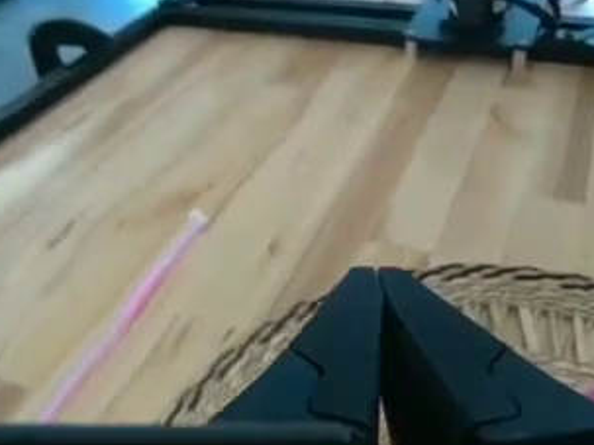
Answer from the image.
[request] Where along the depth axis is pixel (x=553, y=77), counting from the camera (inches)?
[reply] 23.3 inches.
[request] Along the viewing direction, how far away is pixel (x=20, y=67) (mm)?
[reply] 2781 millimeters.
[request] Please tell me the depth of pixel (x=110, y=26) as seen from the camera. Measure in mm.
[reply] 3041 millimeters.
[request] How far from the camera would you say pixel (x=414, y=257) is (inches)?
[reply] 16.6 inches.
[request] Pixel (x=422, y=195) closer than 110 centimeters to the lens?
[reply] Yep.
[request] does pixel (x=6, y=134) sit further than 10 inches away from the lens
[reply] Yep.
